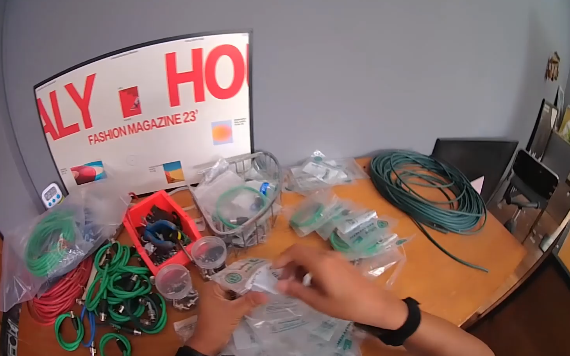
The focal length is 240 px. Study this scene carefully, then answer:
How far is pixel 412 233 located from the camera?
0.501m

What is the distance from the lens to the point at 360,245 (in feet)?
1.352

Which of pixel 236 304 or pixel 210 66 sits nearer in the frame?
pixel 236 304

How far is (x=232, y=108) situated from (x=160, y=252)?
1.186ft

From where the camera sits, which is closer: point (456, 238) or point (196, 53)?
point (196, 53)

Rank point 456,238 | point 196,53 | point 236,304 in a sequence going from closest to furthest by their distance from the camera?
point 236,304
point 196,53
point 456,238

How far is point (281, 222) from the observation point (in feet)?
1.771

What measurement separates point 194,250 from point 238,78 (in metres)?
0.384

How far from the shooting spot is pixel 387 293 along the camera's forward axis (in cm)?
25.7

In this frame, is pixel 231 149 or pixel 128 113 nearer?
pixel 128 113

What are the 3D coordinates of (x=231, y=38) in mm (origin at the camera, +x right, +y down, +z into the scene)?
(-121, -306, 458)

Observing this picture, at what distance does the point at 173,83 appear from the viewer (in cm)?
47.6

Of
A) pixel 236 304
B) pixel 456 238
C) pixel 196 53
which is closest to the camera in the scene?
pixel 236 304

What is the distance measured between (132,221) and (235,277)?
11.36 inches

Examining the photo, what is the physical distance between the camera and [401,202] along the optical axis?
0.583 meters

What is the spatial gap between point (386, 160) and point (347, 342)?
594 millimetres

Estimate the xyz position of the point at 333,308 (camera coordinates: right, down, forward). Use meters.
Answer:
(0.053, 0.149, 0.243)

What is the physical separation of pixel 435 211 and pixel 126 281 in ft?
2.398

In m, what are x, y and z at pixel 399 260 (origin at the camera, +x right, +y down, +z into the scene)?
(0.230, 0.167, 0.429)

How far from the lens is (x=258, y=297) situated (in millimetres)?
290

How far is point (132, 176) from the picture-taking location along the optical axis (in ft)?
1.775

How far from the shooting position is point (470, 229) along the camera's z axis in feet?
1.716

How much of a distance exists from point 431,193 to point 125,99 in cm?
88.2
